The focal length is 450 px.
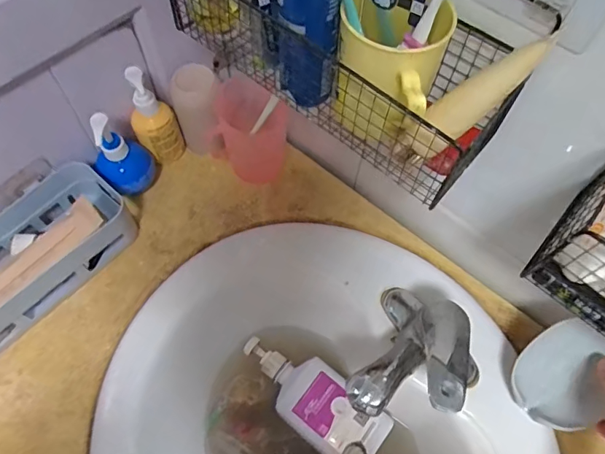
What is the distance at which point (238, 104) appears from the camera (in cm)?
55.4

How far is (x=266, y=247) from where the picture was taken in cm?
55.8

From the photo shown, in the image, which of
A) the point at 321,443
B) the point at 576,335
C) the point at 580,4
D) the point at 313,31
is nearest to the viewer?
the point at 580,4

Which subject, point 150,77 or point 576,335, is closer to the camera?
point 576,335

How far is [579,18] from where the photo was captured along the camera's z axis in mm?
294

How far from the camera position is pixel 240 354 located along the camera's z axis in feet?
1.846

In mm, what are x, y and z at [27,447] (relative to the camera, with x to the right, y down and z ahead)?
(-275, 221, 449)

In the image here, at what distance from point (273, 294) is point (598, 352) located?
0.353m

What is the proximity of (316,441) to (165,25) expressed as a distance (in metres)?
0.509

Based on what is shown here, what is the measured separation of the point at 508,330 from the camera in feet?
1.696

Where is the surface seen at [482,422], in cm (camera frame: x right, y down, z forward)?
(18.5, 20.1, 46.1)

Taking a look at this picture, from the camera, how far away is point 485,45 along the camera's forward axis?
1.147ft

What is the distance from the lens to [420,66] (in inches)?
12.79

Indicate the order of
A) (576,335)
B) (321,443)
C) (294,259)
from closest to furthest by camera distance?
1. (576,335)
2. (321,443)
3. (294,259)

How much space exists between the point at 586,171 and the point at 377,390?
0.264 metres

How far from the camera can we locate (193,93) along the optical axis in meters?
0.559

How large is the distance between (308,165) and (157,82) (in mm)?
218

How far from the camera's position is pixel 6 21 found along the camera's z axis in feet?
1.313

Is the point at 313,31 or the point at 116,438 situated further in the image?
the point at 116,438

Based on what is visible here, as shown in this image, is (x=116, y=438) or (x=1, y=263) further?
(x=1, y=263)

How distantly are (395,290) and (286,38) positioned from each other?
304 millimetres

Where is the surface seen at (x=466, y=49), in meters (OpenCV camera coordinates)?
(0.133, -0.144, 0.364)

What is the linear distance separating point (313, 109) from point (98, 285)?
330 mm
